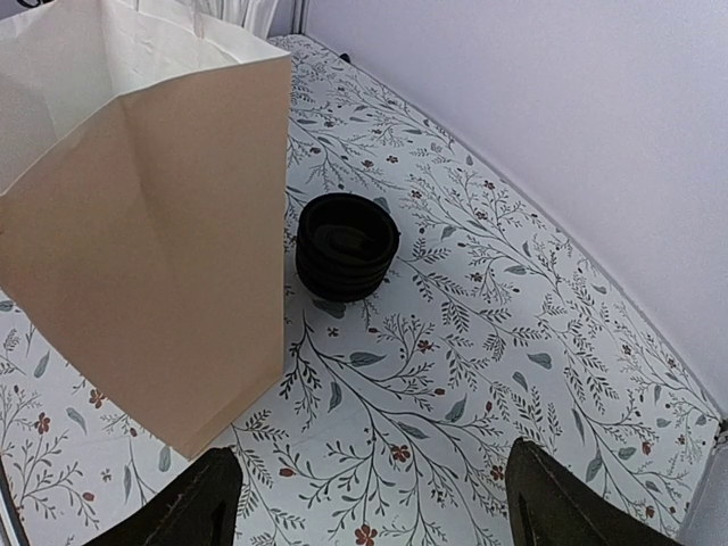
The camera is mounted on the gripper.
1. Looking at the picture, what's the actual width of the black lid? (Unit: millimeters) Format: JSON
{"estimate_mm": 87}
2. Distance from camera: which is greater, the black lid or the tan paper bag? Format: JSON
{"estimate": "black lid"}
